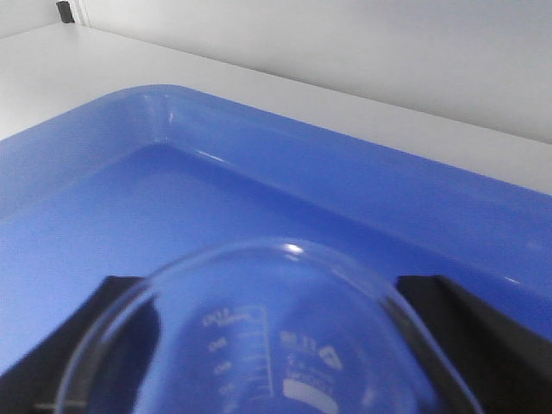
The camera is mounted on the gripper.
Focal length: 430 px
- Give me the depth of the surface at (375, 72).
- 0.31 metres
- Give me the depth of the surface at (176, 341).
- 0.15 metres
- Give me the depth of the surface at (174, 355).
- 0.15 metres
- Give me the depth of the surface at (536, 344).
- 0.07 metres
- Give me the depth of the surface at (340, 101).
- 0.30 metres
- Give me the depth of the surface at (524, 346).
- 0.07 metres
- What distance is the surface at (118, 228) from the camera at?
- 0.21 metres
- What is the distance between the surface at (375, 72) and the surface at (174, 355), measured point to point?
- 0.24 metres
